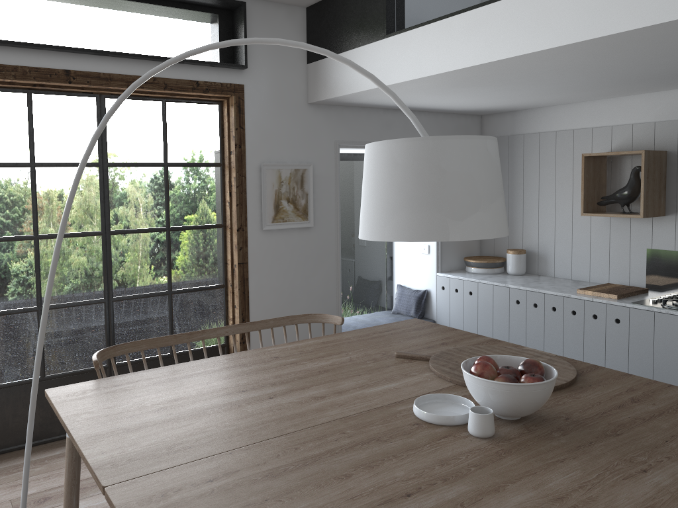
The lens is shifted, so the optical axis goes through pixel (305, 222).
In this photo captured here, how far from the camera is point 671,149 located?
13.2ft

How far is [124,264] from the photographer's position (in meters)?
3.79

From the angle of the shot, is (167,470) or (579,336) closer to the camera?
(167,470)

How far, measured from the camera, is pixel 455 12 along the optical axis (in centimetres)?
310

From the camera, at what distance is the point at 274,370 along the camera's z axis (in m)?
2.55

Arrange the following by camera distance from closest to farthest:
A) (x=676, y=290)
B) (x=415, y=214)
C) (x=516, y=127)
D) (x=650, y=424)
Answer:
1. (x=415, y=214)
2. (x=650, y=424)
3. (x=676, y=290)
4. (x=516, y=127)

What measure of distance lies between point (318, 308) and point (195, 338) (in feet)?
5.28

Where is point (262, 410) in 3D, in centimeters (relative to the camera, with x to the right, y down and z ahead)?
(-15, 68, 210)

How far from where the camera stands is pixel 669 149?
158 inches

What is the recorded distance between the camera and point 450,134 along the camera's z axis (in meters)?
5.16

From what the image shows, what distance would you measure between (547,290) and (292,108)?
7.48ft

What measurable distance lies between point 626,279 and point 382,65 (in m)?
2.46

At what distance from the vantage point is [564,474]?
5.27 feet

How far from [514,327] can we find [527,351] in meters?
1.89

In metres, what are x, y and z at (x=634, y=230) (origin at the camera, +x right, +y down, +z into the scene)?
(2.39, 0.06, 4.25)

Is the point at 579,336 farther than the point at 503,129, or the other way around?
the point at 503,129

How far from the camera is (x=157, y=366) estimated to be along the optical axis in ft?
12.9

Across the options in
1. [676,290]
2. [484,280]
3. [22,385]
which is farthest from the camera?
[484,280]

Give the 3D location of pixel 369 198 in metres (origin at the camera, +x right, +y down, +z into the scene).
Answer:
(0.19, -0.07, 1.72)

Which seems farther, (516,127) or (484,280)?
(516,127)

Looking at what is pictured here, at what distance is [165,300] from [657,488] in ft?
10.1

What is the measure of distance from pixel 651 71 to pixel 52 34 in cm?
345

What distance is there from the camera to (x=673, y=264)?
4034mm
